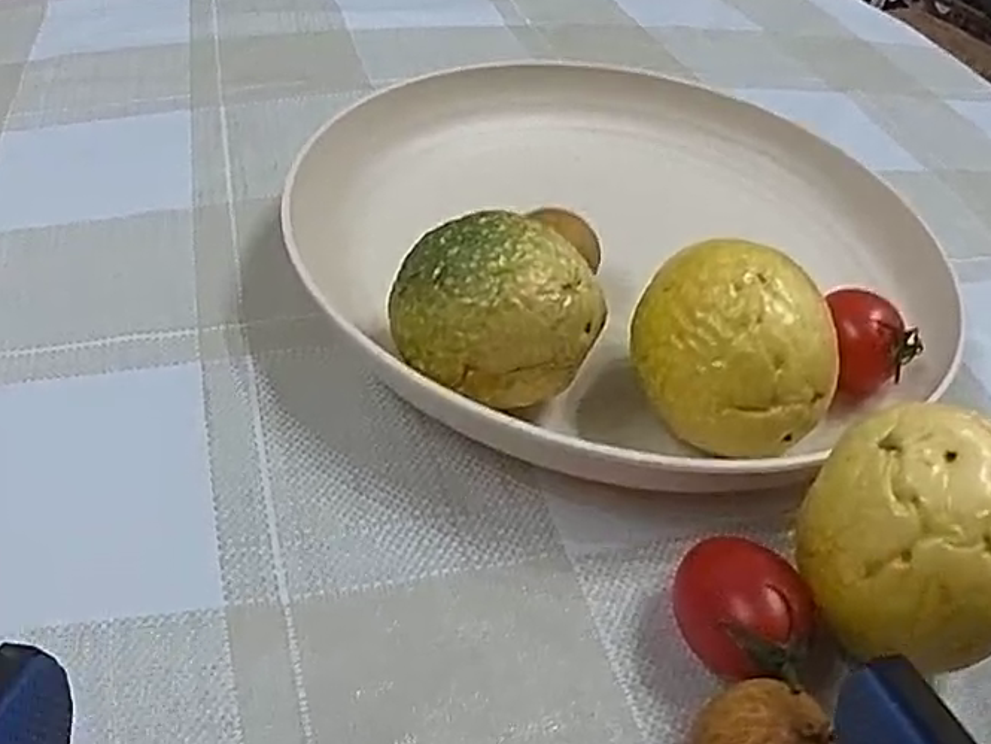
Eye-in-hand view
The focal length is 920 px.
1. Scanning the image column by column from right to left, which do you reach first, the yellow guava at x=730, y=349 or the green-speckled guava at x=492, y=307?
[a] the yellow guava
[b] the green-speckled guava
a
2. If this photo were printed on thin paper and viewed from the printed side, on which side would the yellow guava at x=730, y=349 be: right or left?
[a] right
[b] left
a
